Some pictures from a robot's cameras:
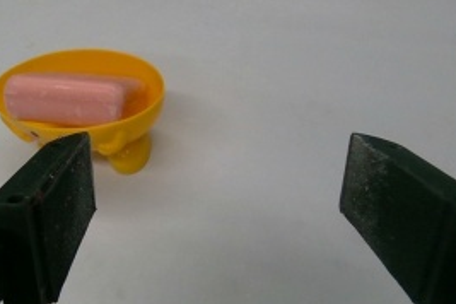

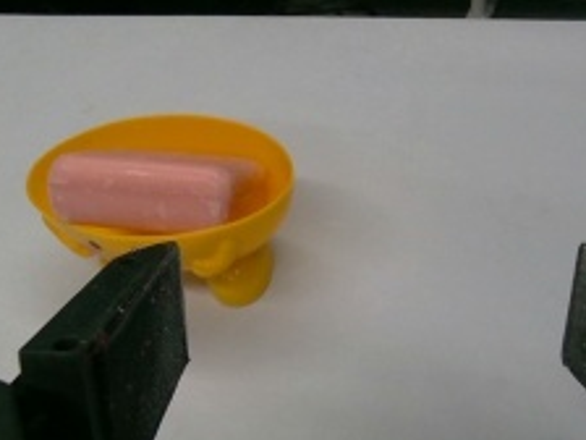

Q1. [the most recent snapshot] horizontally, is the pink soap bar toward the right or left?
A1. left

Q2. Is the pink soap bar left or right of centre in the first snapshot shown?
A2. left

